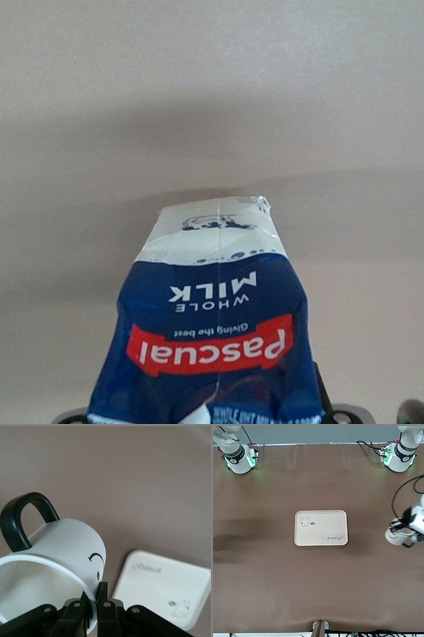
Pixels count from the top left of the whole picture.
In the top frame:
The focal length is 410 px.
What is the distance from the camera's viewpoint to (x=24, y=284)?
377 millimetres

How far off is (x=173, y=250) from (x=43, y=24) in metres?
0.226

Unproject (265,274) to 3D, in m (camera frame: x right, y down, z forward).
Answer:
(0.021, 0.024, 0.158)

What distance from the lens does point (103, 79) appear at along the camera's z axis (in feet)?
1.054

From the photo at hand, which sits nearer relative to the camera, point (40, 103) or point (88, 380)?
point (40, 103)

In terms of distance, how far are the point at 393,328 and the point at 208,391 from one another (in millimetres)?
322

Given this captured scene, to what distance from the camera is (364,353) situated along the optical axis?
1.256 feet

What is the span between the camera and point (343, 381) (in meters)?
0.394

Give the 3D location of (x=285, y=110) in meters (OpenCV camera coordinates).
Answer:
(0.057, -0.079, 0.320)

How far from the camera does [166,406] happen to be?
10.8 cm

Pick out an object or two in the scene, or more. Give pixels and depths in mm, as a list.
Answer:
- carton (212,346): 126 mm

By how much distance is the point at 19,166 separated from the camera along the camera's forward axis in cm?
34.5

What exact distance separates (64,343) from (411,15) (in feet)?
1.328

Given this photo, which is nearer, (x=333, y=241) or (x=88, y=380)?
(x=333, y=241)

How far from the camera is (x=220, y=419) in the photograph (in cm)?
10.2

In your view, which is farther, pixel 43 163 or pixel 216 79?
pixel 43 163

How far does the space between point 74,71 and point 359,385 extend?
38.2cm

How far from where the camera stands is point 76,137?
0.336m
